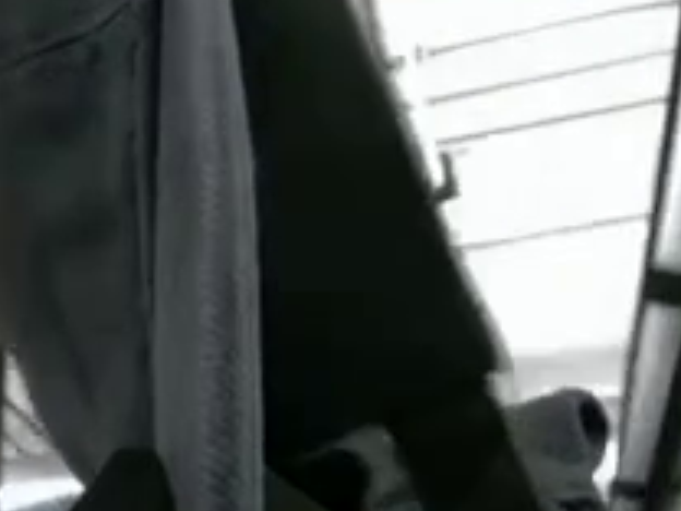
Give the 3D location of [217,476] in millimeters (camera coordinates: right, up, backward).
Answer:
(-10, -18, -88)

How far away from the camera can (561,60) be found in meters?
2.747

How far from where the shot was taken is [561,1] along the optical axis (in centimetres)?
259.3

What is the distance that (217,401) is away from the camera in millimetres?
91

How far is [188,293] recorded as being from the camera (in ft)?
0.319

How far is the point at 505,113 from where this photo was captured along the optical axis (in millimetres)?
2865

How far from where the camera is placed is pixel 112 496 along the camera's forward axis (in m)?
0.088

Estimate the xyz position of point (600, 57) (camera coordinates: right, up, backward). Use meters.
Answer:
(0.588, 0.466, -2.757)

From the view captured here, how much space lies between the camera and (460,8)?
2.567m

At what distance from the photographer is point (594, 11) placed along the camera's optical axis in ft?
8.643

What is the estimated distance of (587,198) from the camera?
3.193 meters
